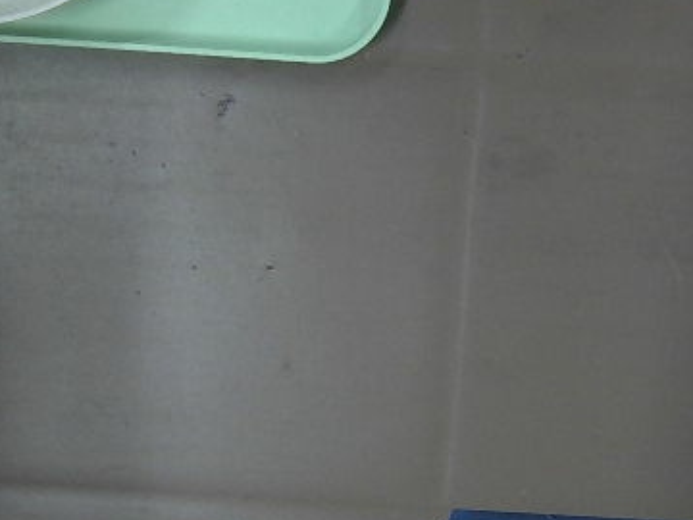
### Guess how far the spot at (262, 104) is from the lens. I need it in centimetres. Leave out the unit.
43

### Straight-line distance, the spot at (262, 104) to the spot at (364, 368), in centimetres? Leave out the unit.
14

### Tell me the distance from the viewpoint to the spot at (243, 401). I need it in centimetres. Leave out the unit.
47

